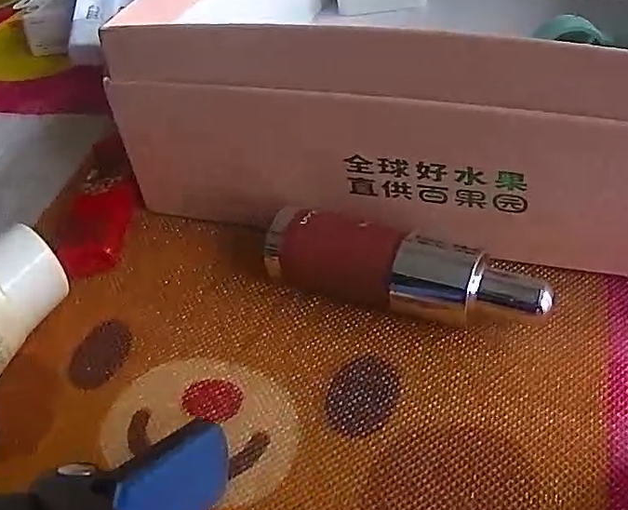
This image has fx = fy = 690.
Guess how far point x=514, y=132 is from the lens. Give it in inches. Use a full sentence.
The depth at point x=514, y=132 is 6.2 inches.
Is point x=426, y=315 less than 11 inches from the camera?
Yes.
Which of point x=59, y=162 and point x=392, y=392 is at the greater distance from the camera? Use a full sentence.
In terms of distance to the camera, between point x=59, y=162 and point x=392, y=392 the larger belongs to point x=59, y=162.
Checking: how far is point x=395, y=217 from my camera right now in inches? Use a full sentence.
From where the picture was taken, point x=395, y=217 is about 7.5 inches away.
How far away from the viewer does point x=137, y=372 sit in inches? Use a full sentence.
The camera sees point x=137, y=372 at a depth of 7.2 inches.
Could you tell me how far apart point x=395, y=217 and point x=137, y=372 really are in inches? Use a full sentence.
A string stretched from point x=395, y=217 to point x=137, y=372 would measure 3.2 inches.
